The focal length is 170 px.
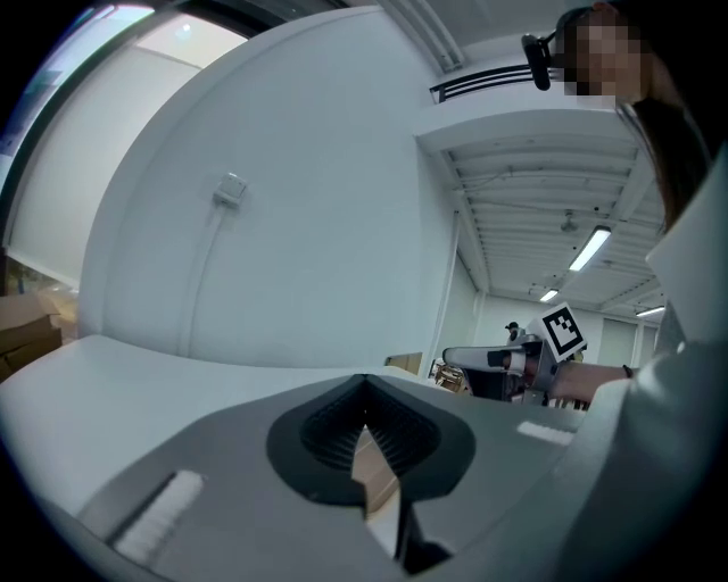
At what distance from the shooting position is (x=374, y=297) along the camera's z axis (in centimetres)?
96.4

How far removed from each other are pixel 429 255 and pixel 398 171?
75.1 centimetres

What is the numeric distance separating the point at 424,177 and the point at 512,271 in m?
3.636

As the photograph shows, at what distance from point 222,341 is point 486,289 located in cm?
584.0

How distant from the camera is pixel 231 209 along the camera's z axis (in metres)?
0.425

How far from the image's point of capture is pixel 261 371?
0.442 metres

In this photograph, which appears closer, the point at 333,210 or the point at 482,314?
the point at 333,210

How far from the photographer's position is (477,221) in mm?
2319

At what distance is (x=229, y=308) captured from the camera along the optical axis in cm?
45.9

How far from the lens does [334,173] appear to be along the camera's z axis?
0.668 metres

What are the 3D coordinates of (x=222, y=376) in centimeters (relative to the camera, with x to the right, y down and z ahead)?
(-36.4, 22.4, 33.9)

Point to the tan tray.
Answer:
[374, 471]

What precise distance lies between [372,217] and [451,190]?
53.92 inches

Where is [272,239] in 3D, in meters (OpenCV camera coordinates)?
(-0.314, -0.174, 0.536)

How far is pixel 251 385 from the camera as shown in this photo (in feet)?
1.181

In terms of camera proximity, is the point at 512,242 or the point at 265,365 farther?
the point at 512,242

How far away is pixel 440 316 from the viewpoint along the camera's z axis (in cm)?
182.7

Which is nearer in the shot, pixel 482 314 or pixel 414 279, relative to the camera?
pixel 414 279
